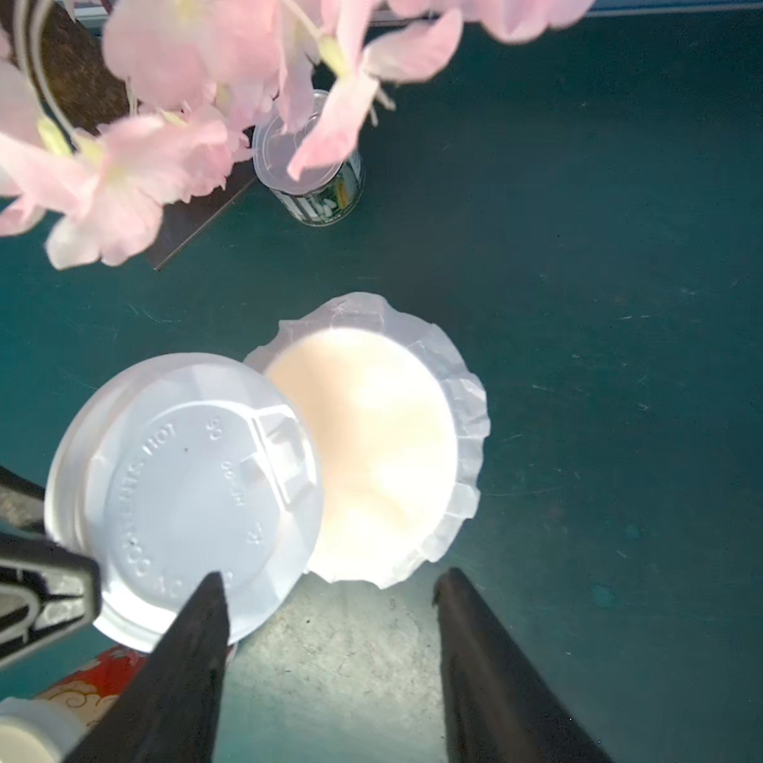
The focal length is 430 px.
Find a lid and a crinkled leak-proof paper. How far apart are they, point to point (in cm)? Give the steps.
Lid: pixel (185, 491), depth: about 12.7 cm
Crinkled leak-proof paper: pixel (363, 311), depth: about 18.0 cm
Offset in the image plane: about 8.1 cm
Depth offset = 18.0 - 12.7 = 5.3 cm
Straight-line distance = sqrt(offset in the image plane^2 + depth offset^2) = sqrt(8.1^2 + 5.3^2) = 9.7 cm
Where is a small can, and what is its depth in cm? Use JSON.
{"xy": [320, 197], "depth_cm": 31.9}
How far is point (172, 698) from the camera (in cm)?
6.5
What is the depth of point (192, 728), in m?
0.076
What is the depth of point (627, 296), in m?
0.301
